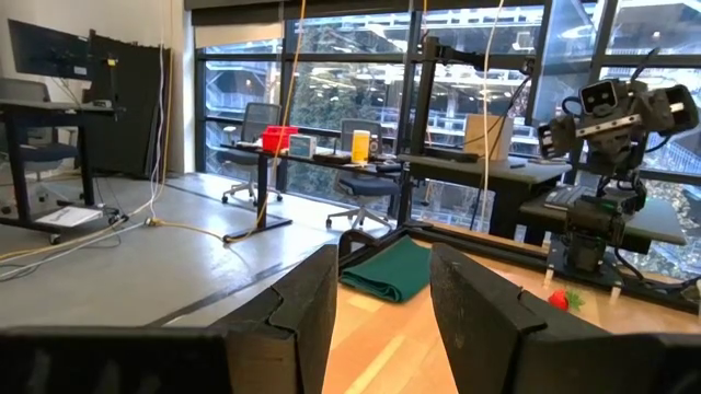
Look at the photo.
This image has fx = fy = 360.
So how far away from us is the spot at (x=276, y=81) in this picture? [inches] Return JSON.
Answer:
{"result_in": 142.4}
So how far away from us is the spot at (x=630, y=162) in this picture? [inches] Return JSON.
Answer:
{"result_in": 22.9}
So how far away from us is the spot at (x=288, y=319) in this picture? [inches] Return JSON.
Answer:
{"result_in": 2.5}
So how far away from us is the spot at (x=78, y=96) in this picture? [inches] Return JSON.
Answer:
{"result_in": 108.7}
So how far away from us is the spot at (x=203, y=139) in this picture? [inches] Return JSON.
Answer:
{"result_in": 161.5}
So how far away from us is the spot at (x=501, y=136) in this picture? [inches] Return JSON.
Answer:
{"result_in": 50.2}
